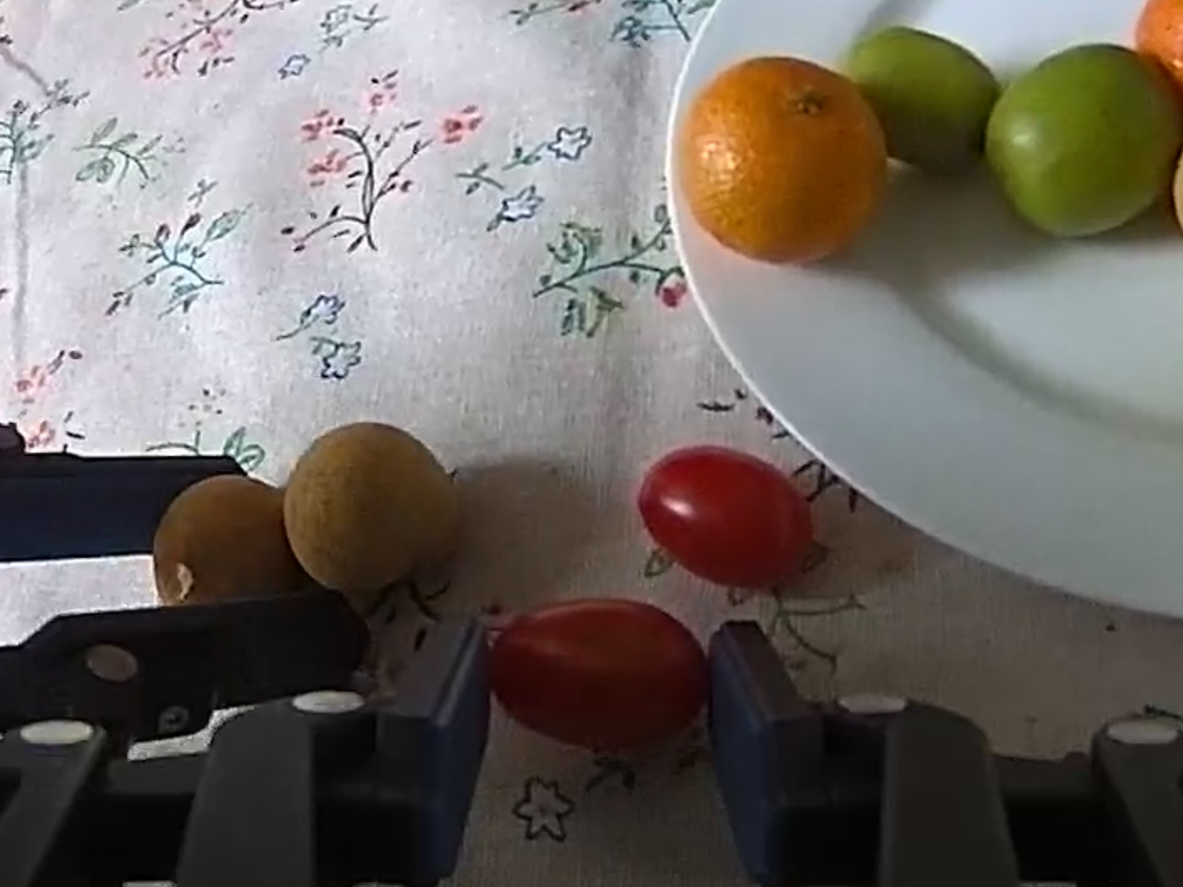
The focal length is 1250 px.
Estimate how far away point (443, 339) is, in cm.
23.6
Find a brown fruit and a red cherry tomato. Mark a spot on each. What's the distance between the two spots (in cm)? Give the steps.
Brown fruit: pixel (371, 503), depth ≈ 18.9 cm
Red cherry tomato: pixel (612, 677), depth ≈ 14.1 cm
Difference in the image plane ≈ 3.9 cm
Depth difference = 18.9 − 14.1 = 4.8 cm
Total distance = √(difference in the image plane² + depth difference²) = √(3.9² + 4.8²) = 6.2 cm
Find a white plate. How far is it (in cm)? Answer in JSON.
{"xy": [1003, 383], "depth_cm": 18.2}
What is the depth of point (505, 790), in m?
0.175
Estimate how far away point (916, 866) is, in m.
0.072
